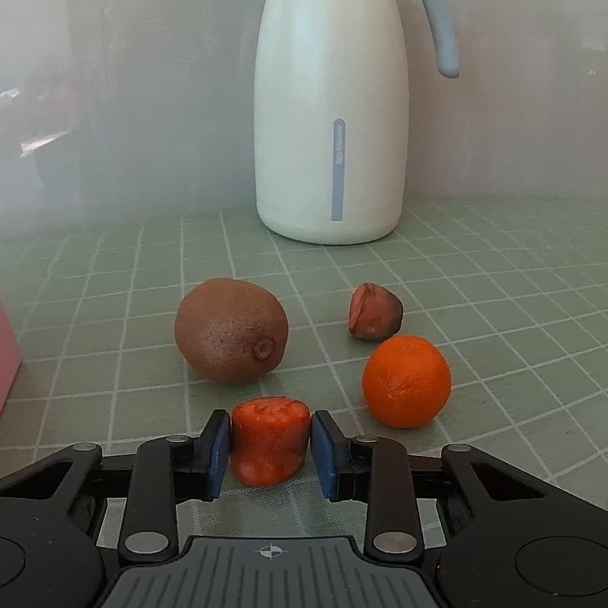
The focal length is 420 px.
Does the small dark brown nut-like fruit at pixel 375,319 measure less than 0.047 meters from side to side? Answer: yes
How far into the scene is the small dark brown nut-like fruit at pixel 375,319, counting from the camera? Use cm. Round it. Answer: 21 centimeters, roughly.
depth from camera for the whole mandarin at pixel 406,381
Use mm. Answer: I'd say 160 millimeters.
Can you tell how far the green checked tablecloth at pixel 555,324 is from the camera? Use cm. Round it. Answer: Approximately 23 centimeters.
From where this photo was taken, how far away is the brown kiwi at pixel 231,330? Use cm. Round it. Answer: It's about 18 centimeters away.
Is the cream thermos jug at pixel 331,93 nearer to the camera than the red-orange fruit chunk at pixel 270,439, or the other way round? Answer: That would be the red-orange fruit chunk.
